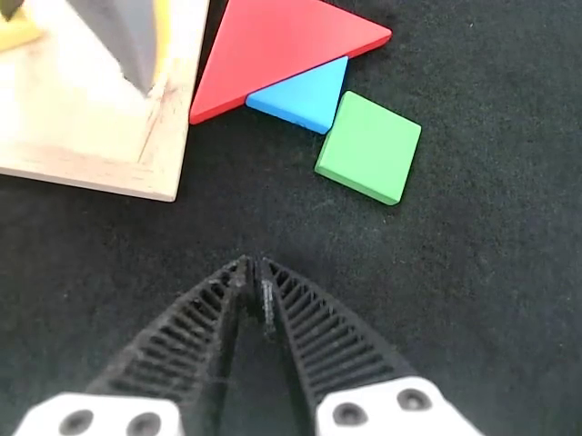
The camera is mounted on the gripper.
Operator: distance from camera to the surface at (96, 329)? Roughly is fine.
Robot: It's 0.13 meters away.
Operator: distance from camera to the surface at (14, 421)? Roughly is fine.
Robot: It's 0.12 meters away.
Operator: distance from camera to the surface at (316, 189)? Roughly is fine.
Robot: It's 0.16 meters away.
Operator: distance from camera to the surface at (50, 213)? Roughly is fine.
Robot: It's 0.14 meters away.
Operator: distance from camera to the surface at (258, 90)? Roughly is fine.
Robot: It's 0.16 meters away.
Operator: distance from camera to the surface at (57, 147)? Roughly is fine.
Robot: It's 0.14 meters away.
